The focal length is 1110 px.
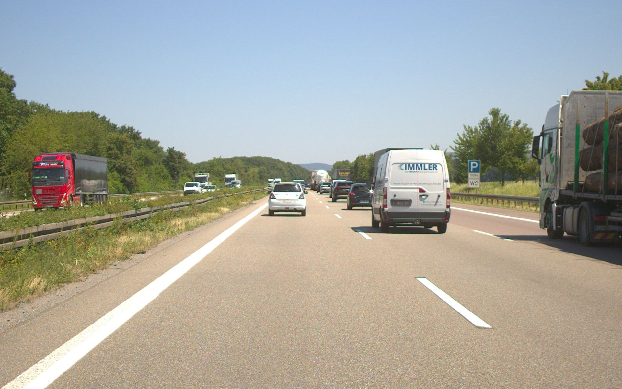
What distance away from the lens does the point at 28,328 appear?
1149 cm

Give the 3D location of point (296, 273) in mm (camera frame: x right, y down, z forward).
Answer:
(-212, 1366, 18504)

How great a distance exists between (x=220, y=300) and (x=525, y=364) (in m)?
5.80

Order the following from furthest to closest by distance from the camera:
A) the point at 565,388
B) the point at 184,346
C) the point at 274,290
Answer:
the point at 274,290
the point at 184,346
the point at 565,388

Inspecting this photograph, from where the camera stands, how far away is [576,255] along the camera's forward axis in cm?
2390

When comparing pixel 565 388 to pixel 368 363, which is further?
pixel 368 363

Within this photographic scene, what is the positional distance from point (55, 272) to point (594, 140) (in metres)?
15.9

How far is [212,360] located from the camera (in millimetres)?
9473

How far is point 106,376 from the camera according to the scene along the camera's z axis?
8722 mm

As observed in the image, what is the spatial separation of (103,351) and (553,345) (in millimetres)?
4229

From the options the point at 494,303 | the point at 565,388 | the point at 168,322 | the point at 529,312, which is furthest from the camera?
the point at 494,303

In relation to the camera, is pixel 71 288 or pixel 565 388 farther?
pixel 71 288

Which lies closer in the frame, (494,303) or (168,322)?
(168,322)

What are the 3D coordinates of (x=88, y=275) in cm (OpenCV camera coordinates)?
(-358, 136, 1805)

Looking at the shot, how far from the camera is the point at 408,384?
27.6 ft

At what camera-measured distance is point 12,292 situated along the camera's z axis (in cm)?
1396

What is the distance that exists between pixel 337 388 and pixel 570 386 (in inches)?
70.2

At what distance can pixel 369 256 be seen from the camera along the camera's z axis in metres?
22.8

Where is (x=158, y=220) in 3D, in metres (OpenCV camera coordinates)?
(-4.22, 0.84, 31.04)

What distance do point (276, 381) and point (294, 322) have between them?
3535 mm

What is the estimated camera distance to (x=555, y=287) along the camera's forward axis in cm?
1653

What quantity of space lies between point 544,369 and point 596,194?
59.6 feet

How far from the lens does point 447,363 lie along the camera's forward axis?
942cm
